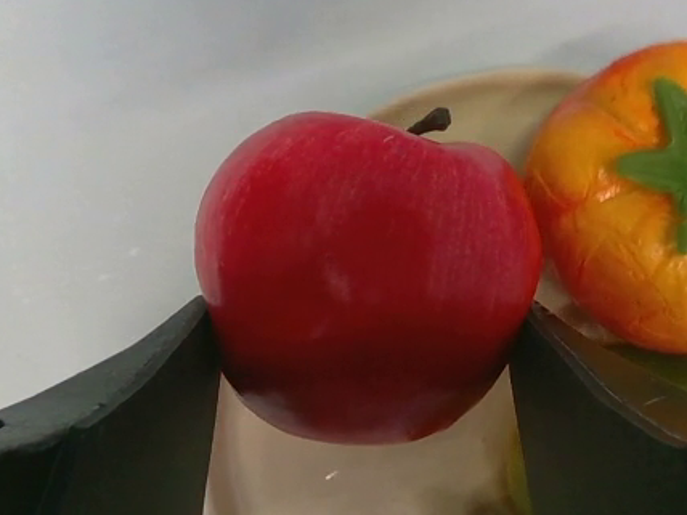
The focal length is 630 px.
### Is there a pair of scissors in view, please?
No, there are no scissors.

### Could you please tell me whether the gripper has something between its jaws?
Yes, it does.

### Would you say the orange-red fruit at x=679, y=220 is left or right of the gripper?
Right

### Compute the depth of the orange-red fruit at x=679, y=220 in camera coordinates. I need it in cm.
14.2 cm

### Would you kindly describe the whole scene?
A dark gripper holds a shiny red apple with a short brown stem above a beige dish or tray on a pale surface. To the right is a rounded orange-red fruit with a green, star-shaped top, and parts of other yellowish-green items show near the lower right.

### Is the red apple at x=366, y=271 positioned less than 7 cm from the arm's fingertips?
Yes

